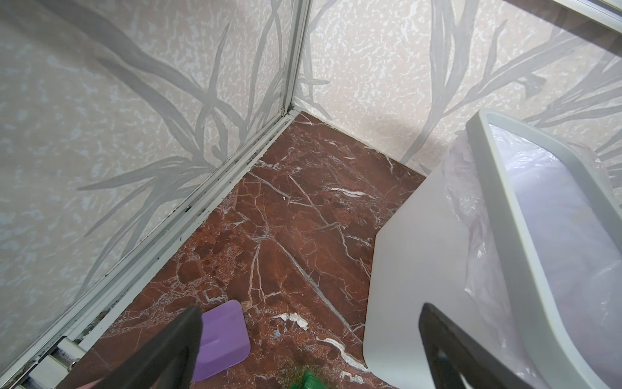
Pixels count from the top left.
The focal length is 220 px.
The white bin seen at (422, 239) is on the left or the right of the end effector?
Right
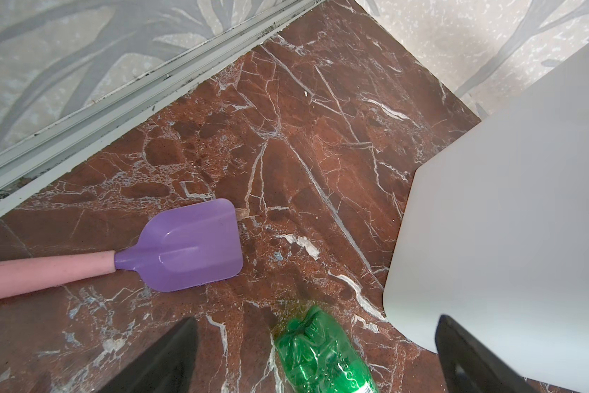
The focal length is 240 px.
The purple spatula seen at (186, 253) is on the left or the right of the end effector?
Left
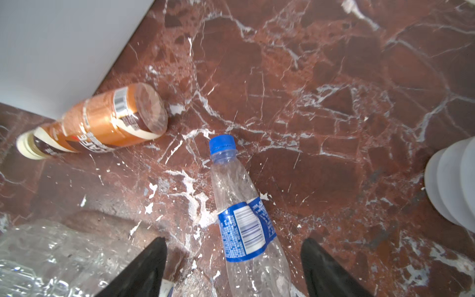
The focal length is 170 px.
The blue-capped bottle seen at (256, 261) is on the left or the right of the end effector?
Right
